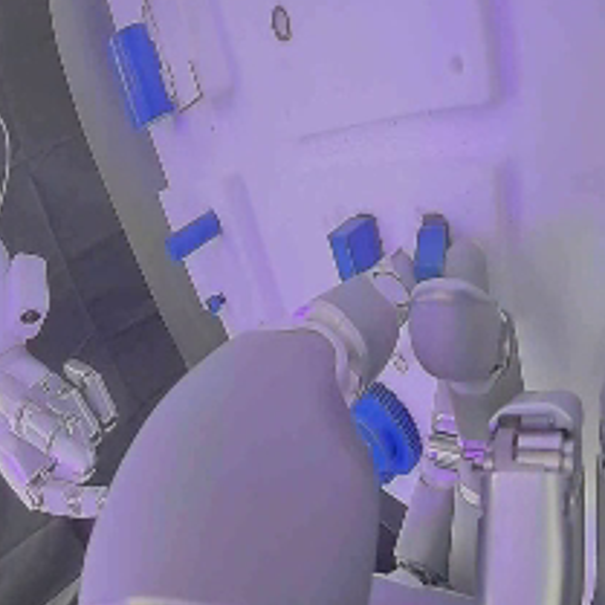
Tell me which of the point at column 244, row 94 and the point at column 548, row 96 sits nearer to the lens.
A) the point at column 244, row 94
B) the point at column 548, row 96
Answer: B
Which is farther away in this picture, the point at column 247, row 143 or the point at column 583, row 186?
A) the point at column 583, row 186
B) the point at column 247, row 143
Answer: B
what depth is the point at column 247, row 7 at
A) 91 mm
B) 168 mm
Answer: B
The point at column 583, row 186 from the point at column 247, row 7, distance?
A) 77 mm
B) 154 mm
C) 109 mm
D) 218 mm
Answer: B
